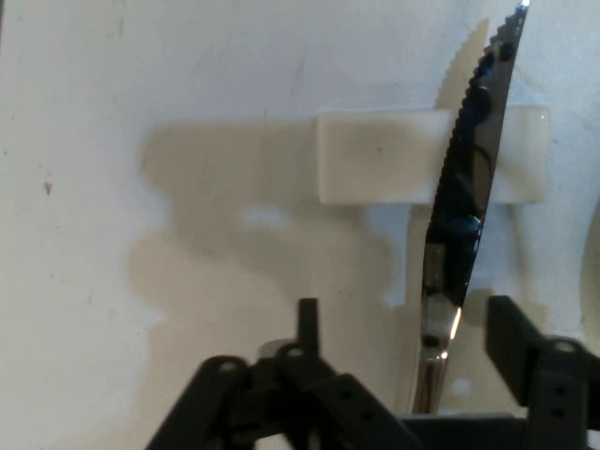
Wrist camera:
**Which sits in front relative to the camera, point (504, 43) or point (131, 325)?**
point (504, 43)

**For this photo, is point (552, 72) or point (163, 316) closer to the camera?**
point (552, 72)

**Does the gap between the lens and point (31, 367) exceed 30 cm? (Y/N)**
N

